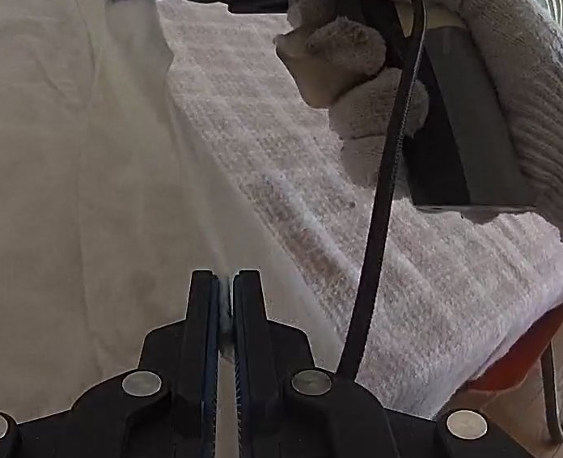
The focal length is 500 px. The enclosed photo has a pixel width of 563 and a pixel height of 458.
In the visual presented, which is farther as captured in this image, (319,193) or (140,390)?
(319,193)

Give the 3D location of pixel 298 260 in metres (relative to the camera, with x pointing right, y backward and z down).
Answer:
(0.009, -0.254, 0.016)

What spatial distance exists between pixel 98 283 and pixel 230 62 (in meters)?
0.253

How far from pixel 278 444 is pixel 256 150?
251mm

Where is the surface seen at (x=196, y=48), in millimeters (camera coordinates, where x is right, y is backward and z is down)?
(-67, -379, -146)

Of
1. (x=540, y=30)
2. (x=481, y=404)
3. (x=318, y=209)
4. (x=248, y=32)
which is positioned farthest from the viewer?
(x=481, y=404)

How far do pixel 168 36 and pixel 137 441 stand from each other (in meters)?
0.365

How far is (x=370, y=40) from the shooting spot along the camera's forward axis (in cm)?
16.4

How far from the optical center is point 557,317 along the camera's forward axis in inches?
25.57

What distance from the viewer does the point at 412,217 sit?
33.2 centimetres

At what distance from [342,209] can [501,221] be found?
0.171m

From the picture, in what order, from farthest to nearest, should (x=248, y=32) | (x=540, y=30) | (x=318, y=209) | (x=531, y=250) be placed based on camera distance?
1. (x=248, y=32)
2. (x=531, y=250)
3. (x=318, y=209)
4. (x=540, y=30)

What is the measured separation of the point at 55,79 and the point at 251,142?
12.8 centimetres

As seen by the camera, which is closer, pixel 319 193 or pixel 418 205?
pixel 418 205

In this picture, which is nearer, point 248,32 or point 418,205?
point 418,205

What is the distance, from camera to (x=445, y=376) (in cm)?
25.4

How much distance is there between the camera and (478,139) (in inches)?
6.13

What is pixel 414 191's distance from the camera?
6.76 inches

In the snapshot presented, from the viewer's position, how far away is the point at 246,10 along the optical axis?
0.824 ft

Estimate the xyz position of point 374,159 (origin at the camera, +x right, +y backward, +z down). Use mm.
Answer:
(34, -175, -24)

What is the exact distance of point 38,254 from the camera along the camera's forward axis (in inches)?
7.25

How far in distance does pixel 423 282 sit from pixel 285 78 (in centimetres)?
21.3

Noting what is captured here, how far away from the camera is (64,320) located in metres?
0.172
